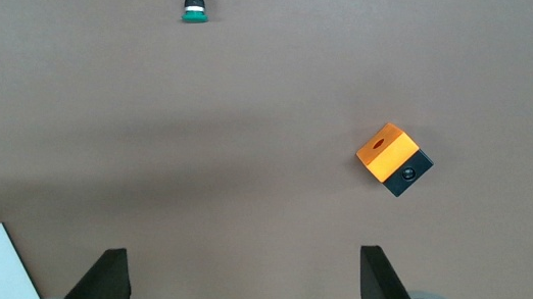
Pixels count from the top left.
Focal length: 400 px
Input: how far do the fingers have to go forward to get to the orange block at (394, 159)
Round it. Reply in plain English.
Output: For the fingertips to be even with the orange block at (394, 159), the arm must advance 38 cm.
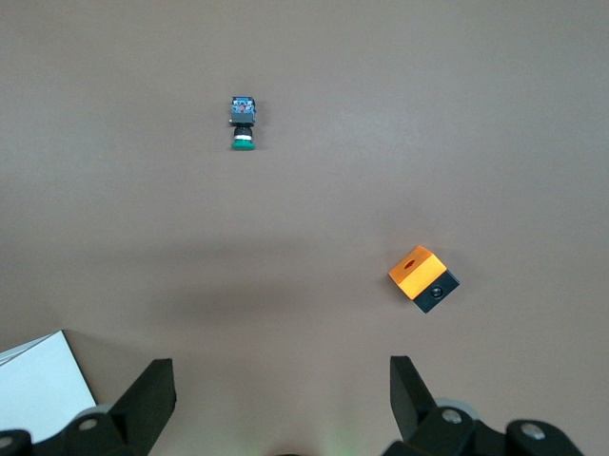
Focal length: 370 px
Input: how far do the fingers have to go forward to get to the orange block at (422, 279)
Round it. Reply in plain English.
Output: For the fingertips to be even with the orange block at (422, 279), the arm must advance 39 cm.
